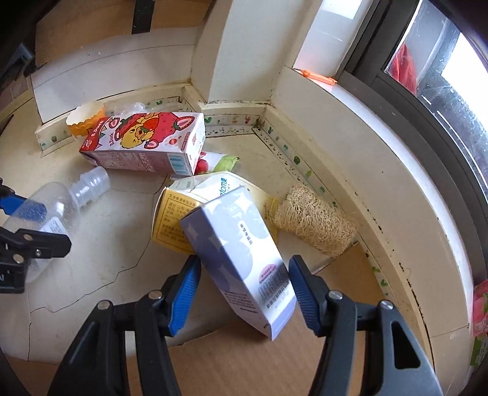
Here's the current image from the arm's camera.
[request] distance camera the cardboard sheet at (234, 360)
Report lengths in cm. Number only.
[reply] 10.8
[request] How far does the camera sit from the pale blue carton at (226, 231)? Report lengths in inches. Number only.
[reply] 3.8
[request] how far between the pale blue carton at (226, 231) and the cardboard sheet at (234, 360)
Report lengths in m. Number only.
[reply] 0.104
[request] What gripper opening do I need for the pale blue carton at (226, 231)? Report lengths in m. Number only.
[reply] 0.045
